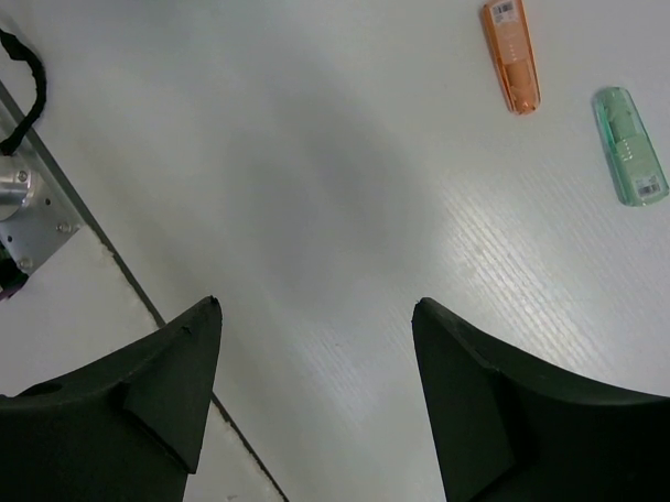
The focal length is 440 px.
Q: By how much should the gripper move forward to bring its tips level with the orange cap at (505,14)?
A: Roughly 0.240 m.
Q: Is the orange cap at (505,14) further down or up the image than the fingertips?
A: In the image, the orange cap at (505,14) appears further up.
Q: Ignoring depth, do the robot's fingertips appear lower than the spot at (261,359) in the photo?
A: No.
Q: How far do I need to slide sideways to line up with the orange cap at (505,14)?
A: That's 0.133 m right.
